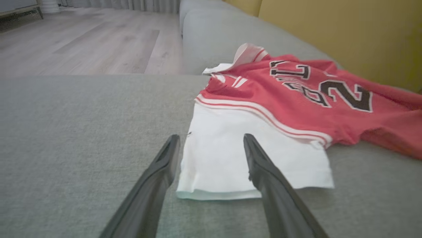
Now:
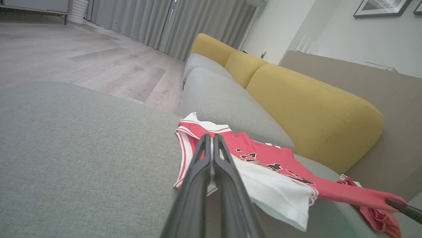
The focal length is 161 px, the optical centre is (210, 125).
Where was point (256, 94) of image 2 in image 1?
[272, 19]
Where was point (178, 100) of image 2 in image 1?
[182, 59]
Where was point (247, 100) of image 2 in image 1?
[264, 28]
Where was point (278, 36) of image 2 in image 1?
out of view
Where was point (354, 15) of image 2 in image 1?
out of view
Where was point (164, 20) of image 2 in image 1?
out of view
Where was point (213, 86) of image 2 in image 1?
[214, 23]
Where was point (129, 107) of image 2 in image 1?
[78, 83]
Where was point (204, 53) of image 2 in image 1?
out of view
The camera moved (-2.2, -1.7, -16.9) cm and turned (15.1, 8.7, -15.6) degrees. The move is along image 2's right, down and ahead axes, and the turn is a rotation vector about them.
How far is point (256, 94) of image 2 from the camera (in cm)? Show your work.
Match in image 1: (272, 19)
Lens distortion: small
Corrected for the turn = (272, 19) rotated by (-15.1, -8.7, 15.6) degrees = (257, 89)
Shift in y = 89 − 94 = -5 px, too small to triangulate
Estimated depth ≈ 148.0 cm
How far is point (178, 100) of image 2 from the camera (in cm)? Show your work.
Match in image 1: (182, 59)
Lens distortion: small
Corrected for the turn = (182, 59) rotated by (-15.1, -8.7, 15.6) degrees = (172, 95)
Shift in x = 172 − 178 = -6 px, too small to triangulate
Estimated depth ≈ 152.9 cm
